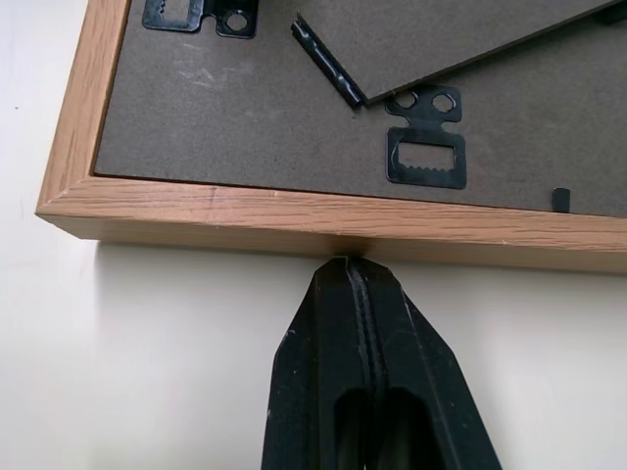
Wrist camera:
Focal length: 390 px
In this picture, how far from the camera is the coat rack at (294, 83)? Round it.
I can't answer that: there isn't a coat rack in the photo.

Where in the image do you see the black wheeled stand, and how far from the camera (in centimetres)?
I can't answer that: there isn't a black wheeled stand in the photo.

Point to the fold-out stand, then give the depth in centimetres.
(461, 39), 10 cm

